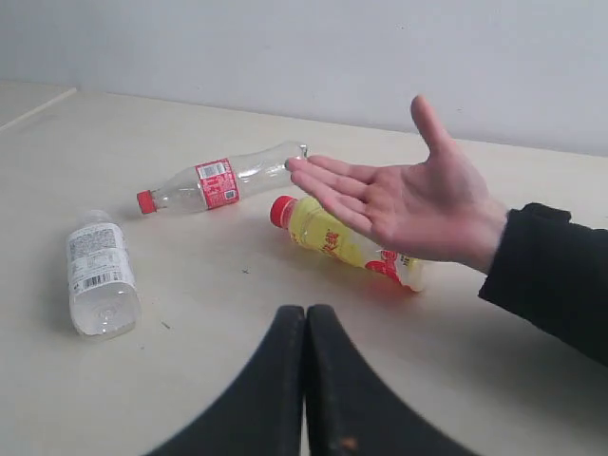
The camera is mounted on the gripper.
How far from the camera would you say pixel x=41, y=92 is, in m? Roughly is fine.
1.09 metres.
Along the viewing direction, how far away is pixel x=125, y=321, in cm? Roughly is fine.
50 centimetres.
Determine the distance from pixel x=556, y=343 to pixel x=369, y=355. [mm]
175 millimetres.
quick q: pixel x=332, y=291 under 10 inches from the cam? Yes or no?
No.
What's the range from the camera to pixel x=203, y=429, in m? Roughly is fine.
0.07 metres.
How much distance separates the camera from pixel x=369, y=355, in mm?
453 millimetres.
